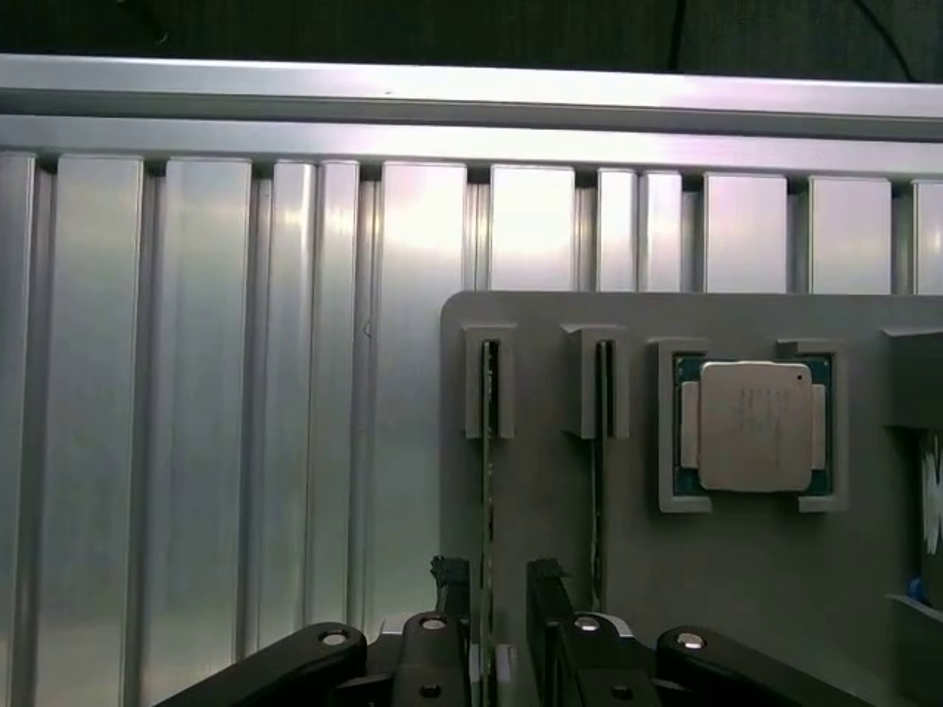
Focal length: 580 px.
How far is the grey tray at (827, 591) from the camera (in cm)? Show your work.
Real span ≈ 17.1 cm
Edges: (440, 487), (918, 497)
Span in the image = √((918 − 440)² + (497 − 487)²) = 478 px
Depth = focal length × real span / span in the image = 580 × 17.1 / 478 = 20.7 cm
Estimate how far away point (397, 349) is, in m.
0.209
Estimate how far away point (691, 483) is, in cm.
19.4
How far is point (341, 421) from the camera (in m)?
0.209
